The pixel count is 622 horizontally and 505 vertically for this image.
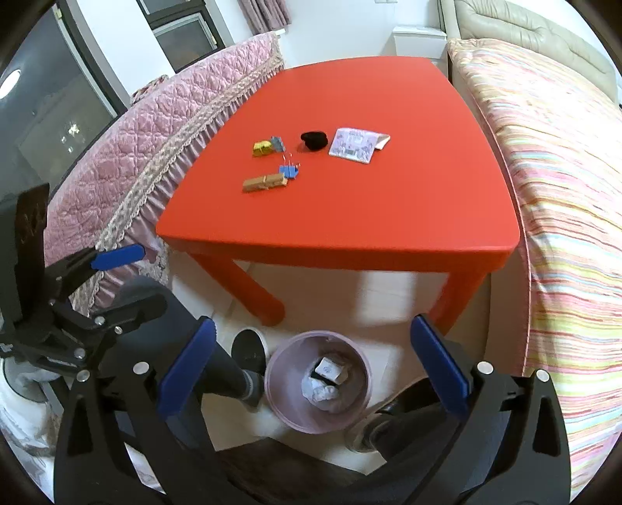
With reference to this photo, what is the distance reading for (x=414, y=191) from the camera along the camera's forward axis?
241 millimetres

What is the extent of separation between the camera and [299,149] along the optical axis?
339mm

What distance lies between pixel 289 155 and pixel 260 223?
0.422ft

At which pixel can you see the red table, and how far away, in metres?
[350,218], 0.245 metres

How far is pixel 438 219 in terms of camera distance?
0.707ft

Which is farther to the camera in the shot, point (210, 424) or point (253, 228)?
point (210, 424)

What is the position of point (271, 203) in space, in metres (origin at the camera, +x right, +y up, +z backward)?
(-0.048, 0.060, -0.290)

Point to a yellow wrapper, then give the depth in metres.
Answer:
(262, 147), 0.344 metres

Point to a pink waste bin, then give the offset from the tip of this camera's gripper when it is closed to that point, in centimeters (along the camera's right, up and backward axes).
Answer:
(279, 404), offset (-6.4, -27.5, -28.8)

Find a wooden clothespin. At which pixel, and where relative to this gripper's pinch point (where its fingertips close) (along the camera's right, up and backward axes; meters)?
(265, 181), offset (-0.060, 0.128, -0.170)

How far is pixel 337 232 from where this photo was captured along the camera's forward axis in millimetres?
240

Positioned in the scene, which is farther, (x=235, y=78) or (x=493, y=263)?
(x=235, y=78)

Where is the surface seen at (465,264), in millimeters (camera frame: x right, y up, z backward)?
(156, -13, -206)

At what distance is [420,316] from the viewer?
0.326ft

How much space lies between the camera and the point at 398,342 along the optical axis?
581 mm

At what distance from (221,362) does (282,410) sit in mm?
155

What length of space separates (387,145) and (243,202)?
211mm

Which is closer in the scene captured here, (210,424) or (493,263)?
(493,263)

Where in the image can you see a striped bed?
(563, 194)

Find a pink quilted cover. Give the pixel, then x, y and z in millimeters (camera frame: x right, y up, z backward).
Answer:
(148, 143), at (-318, 213, -356)

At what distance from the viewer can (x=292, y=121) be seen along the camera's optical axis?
0.401 meters

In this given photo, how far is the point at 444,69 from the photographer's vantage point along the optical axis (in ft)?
3.342

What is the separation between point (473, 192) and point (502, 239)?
0.065 m
